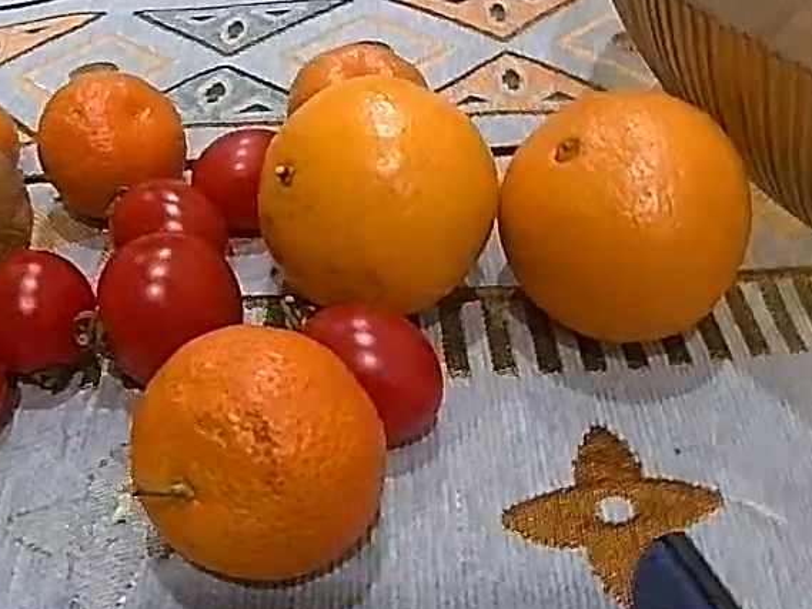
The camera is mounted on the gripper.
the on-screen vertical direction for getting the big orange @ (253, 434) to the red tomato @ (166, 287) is up
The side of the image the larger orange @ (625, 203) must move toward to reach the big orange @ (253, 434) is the left.
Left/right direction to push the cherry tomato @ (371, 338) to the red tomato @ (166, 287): left.
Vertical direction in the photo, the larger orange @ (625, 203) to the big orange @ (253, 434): down.
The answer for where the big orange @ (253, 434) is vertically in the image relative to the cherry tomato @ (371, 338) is down.
